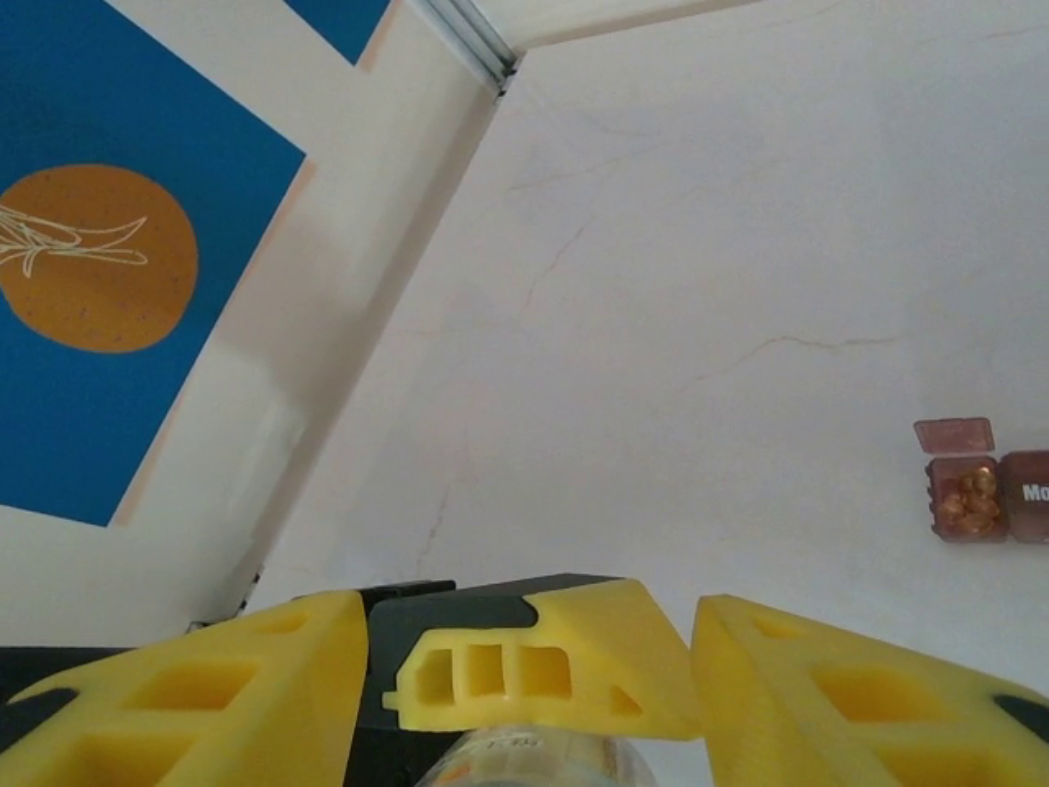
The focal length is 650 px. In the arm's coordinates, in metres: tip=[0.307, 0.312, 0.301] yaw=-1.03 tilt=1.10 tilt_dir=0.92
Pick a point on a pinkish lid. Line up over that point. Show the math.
Pinkish lid: pixel (948, 435)
Where the gripper would land: (638, 650)
Offset right in the picture ≈ 0.058 m
Offset up in the picture ≈ 0.108 m
Picture right, in the arm's axes = (cos(yaw), sin(yaw)) = (cos(-1.03), sin(-1.03)) = (0.515, -0.857)
Picture up, in the arm's axes = (-sin(yaw), cos(yaw)) = (0.857, 0.515)
Move = offset right · picture right + offset up · picture up = 0.058 · (0.515, -0.857) + 0.108 · (0.857, 0.515) = (0.122, 0.006) m
New position = tip + move = (0.307, 0.312) + (0.122, 0.006) = (0.429, 0.318) m
Length of the move = √(0.122² + 0.006²) = 0.122 m
Lined up before moving (within 0.02 m)? 0.122 ≥ 0.02, so no
